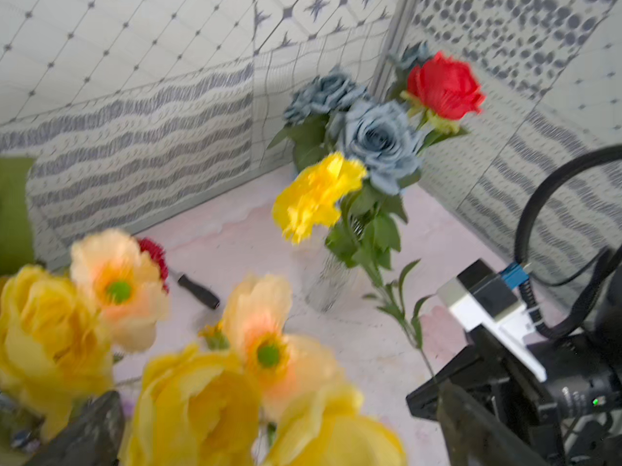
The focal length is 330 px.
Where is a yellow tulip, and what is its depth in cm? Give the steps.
Location: (51, 363)
Opposite edges: (1, 296), (85, 397)
Apparent span = √((85 − 1)² + (397 − 296)²) = 131 px
Physical span ≈ 5.2 cm
Depth = focal length × physical span ÷ apparent span = 330 × 5.2 ÷ 131 = 13.1 cm
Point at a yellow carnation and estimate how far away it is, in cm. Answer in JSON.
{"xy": [306, 202], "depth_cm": 23.3}
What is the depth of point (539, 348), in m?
0.283
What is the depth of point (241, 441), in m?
0.121
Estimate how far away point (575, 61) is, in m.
0.541
